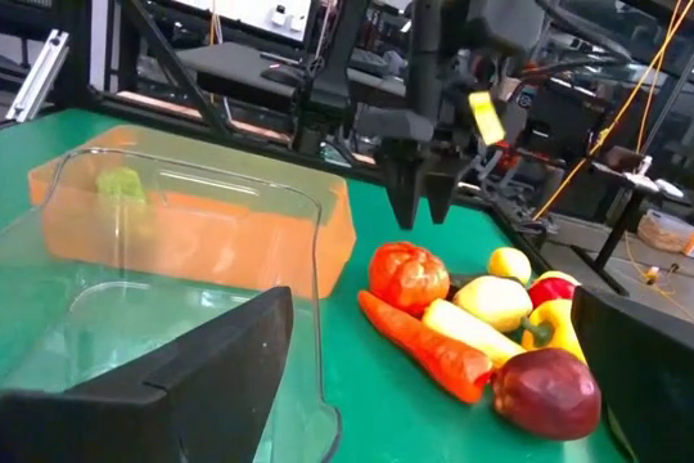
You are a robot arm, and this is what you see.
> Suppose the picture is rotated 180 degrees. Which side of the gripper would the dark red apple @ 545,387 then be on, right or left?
Left
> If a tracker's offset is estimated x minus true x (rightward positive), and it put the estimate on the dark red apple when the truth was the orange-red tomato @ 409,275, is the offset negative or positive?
Positive
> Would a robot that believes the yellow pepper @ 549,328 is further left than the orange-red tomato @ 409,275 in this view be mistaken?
Yes
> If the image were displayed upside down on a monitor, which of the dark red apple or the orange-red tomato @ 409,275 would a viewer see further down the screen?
The orange-red tomato
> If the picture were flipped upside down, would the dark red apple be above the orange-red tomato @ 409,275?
Yes
